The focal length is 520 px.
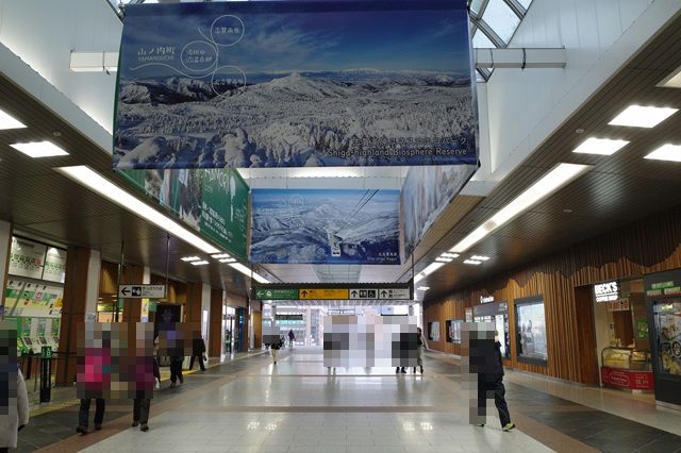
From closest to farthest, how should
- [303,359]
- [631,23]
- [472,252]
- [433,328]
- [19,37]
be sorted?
1. [631,23]
2. [19,37]
3. [472,252]
4. [303,359]
5. [433,328]

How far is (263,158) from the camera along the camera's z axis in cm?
483

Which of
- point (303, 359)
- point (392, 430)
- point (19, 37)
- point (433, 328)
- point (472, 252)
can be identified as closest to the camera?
point (19, 37)

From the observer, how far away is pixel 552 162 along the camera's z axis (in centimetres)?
740

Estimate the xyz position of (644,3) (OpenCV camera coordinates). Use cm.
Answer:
(260, -191, 447)

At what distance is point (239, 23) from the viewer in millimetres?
4910

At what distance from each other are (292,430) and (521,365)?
12.6m

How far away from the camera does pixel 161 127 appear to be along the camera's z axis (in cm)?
488

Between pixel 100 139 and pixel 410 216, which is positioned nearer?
pixel 100 139

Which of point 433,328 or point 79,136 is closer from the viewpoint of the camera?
point 79,136

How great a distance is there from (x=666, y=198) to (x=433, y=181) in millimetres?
4015

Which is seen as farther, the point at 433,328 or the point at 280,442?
the point at 433,328

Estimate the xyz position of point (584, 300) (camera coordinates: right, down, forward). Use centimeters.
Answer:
(653, 198, 1398)

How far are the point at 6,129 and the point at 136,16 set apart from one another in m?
2.62

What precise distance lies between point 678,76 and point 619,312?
11.0 meters

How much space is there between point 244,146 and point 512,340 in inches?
647

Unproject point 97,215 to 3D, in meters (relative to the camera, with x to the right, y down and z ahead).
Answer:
(-5.02, -0.23, 10.80)

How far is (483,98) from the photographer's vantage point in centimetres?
1034

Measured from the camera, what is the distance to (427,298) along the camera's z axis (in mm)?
36375

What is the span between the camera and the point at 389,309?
146 ft

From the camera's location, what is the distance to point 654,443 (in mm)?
6883

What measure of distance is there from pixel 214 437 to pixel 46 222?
7009mm

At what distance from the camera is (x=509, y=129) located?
28.9 ft
